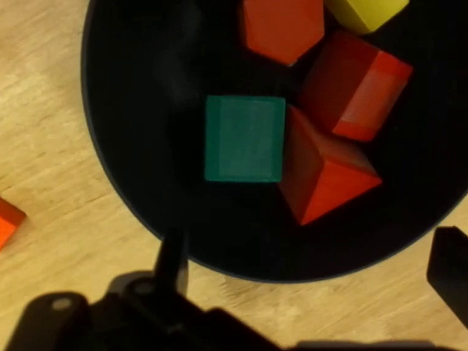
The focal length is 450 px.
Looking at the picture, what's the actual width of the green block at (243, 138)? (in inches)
1.5 inches
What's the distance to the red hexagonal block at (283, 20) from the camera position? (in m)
0.194 meters
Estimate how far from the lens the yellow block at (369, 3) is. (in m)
0.199 meters
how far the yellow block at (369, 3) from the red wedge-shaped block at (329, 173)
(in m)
0.077 meters
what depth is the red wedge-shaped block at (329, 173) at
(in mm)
202 millimeters
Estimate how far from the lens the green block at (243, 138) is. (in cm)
21.1 centimeters
